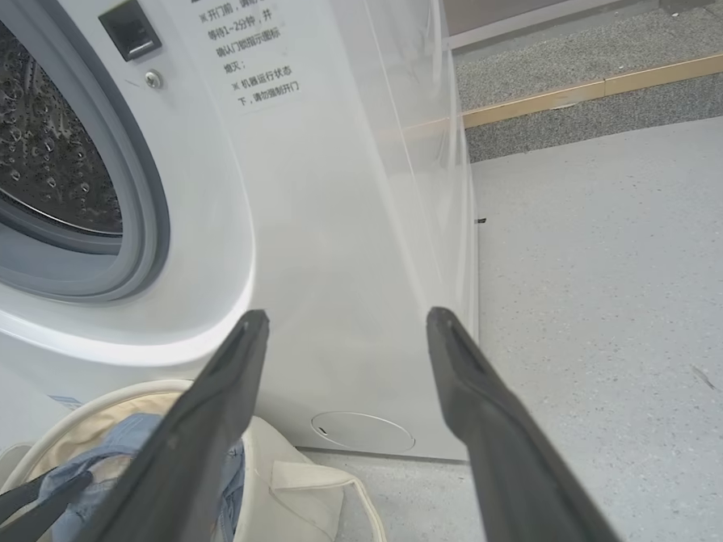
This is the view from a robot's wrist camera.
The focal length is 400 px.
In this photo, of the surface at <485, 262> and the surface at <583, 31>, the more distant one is the surface at <583, 31>.
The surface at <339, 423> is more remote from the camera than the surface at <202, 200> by 0.165 m.
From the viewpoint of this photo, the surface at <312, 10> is 0.137 m away.
